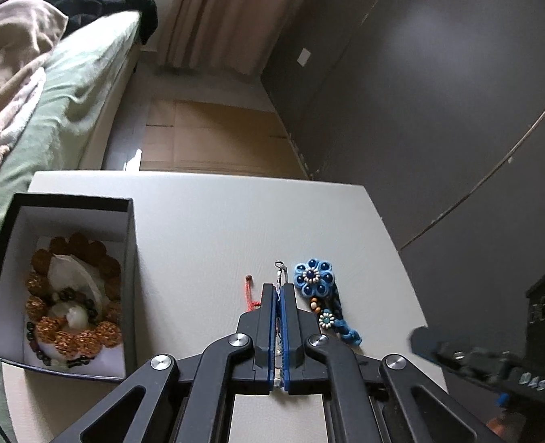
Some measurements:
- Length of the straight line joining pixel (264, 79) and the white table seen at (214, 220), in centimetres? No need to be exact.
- Best guess: 150 cm.
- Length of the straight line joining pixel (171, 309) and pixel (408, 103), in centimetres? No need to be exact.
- Best guess: 76 cm.
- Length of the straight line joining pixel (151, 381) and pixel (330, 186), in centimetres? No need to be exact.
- Best guess: 31 cm.
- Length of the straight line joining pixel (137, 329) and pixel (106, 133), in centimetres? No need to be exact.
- Best guess: 69 cm.
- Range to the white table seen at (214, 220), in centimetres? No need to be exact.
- Maybe 23 cm.
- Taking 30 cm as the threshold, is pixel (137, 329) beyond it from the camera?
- No.
